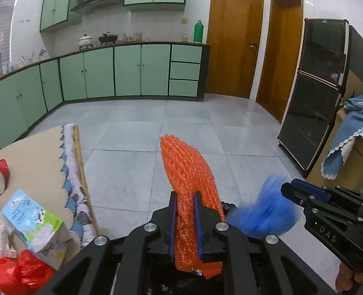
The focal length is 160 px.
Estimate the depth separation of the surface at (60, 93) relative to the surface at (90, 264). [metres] With the surface at (90, 264) set to zero depth, the surface at (60, 93) sits at 1.78 m.
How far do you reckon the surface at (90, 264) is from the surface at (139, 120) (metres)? The vector from the surface at (90, 264) to the surface at (139, 120) has a length of 1.56 m.
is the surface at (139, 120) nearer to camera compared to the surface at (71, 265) Nope.
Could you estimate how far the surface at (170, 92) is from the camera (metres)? Relative to the camera, the surface at (170, 92) sits at a depth of 2.00 m.
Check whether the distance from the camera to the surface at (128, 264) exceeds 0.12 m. Nope.
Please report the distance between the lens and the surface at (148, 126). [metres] The range from the camera to the surface at (148, 126) is 1.41 m.
